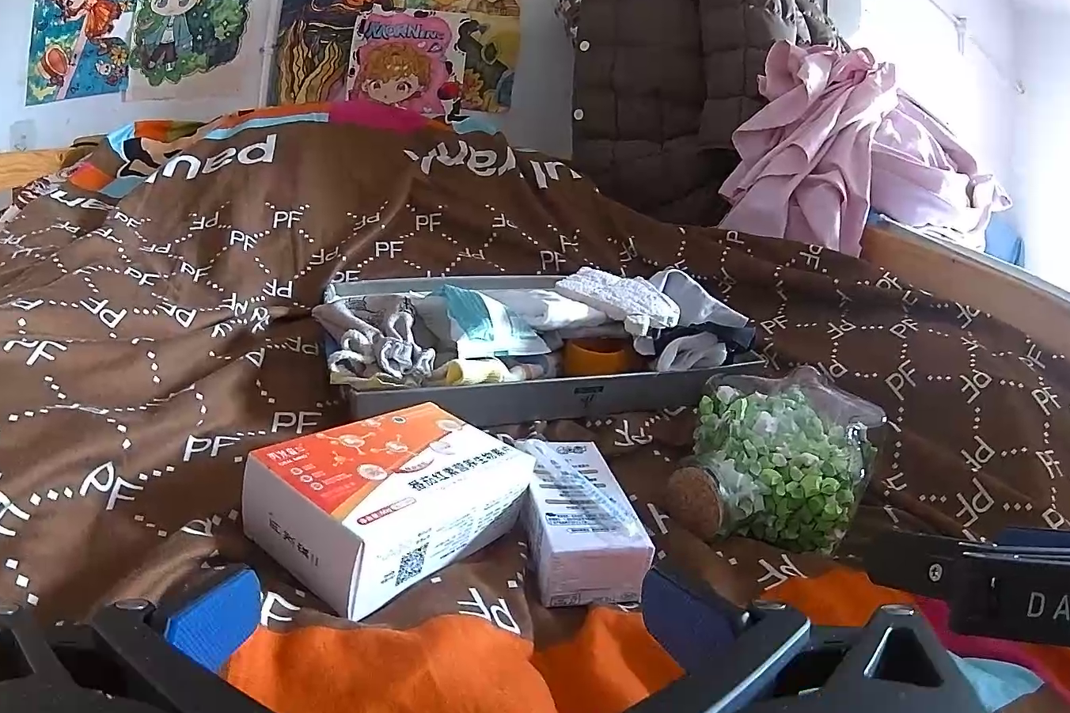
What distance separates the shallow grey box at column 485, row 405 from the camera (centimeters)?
40.7 centimeters.
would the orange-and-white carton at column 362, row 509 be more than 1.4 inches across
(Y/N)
Y.
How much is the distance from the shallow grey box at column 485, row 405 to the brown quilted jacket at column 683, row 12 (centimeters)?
85.7 centimeters.
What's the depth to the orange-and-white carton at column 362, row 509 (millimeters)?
233 millimeters.
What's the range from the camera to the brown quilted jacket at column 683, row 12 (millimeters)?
762 millimeters.
